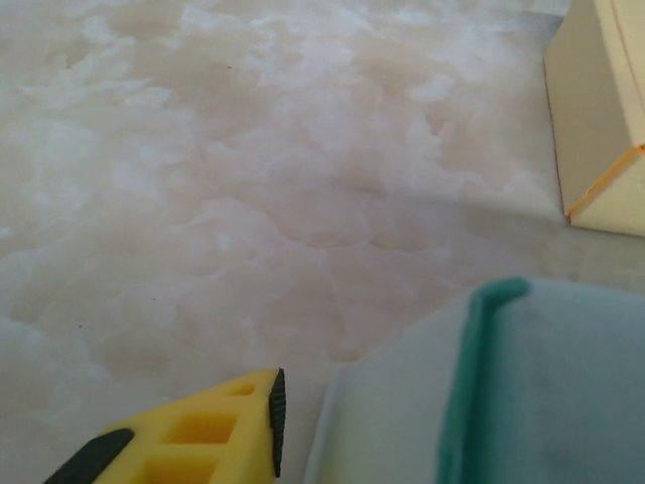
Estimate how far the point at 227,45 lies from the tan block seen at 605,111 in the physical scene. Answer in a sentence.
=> The straight-line distance between the tan block seen at 605,111 and the point at 227,45 is 17.0 centimeters.
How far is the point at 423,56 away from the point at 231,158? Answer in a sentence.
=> The point at 423,56 and the point at 231,158 sit about 11.4 centimeters from each other.
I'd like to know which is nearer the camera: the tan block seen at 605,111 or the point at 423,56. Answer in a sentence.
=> Of the tan block seen at 605,111 and the point at 423,56, nearest the camera position is the tan block seen at 605,111.
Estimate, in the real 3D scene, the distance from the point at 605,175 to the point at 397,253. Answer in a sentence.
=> The distance separating the point at 605,175 and the point at 397,253 is roughly 7.6 centimeters.
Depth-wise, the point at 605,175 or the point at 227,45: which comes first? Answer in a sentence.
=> Checking the point at 605,175 against the point at 227,45, the one with less depth is the point at 605,175.
